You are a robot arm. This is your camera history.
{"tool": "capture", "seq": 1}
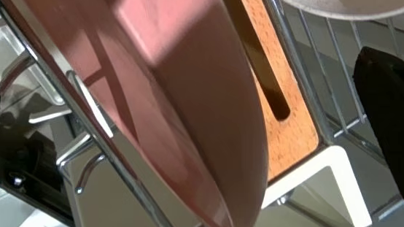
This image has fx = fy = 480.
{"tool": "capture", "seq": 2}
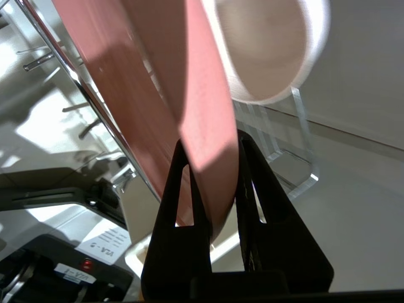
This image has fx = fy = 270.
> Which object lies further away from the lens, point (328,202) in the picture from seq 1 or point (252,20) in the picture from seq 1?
Point (328,202) in the picture from seq 1 is further.
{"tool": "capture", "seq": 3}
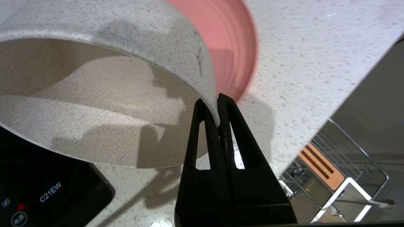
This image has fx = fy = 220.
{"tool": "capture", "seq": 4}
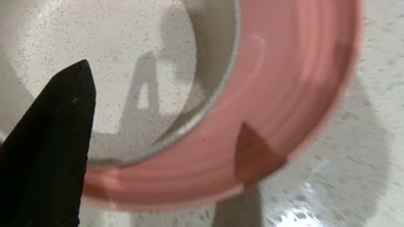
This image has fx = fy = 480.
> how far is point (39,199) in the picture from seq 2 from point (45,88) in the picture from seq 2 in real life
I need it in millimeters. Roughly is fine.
That's roughly 289 millimetres.
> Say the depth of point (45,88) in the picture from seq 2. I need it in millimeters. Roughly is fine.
Roughly 668 millimetres.
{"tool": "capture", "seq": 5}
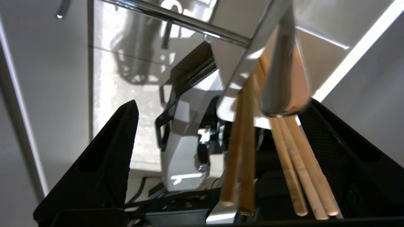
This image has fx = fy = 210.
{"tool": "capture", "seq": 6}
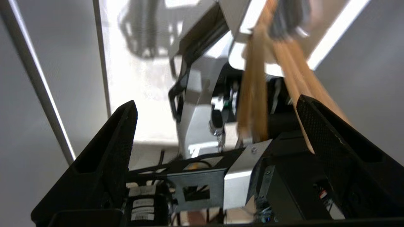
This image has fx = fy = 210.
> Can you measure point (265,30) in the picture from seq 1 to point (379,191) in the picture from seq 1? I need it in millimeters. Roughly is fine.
159 millimetres
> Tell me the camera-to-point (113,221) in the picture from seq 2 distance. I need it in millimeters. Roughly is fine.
Roughly 599 millimetres from the viewpoint.
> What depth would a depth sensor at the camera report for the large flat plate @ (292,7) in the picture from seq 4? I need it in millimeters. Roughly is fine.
249 millimetres, roughly.
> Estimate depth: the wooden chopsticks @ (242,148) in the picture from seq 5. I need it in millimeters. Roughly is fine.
It's about 118 millimetres away.
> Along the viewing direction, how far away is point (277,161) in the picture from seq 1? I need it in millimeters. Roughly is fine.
Roughly 236 millimetres from the viewpoint.
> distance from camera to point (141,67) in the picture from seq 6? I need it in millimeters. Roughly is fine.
It's roughly 828 millimetres from the lens.
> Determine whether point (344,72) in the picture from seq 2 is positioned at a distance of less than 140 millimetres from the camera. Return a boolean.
false
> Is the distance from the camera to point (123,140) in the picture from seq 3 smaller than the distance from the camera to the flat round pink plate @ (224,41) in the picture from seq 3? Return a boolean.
true
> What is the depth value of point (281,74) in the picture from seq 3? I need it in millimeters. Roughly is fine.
Around 245 millimetres.
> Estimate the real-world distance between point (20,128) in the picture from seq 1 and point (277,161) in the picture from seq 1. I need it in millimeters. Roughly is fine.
Best guess: 620 millimetres.
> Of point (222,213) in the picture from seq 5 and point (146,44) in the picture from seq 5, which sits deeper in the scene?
Point (146,44) in the picture from seq 5 is further away.
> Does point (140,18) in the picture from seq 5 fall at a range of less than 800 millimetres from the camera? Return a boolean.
true
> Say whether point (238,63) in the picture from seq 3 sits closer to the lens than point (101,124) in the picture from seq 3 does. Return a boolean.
false
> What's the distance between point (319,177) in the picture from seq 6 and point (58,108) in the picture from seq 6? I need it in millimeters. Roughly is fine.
About 505 millimetres apart.
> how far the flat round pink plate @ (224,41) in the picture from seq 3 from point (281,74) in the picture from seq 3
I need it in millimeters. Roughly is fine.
73 millimetres or so.
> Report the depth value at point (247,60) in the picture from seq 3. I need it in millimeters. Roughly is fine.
The depth is 225 millimetres.
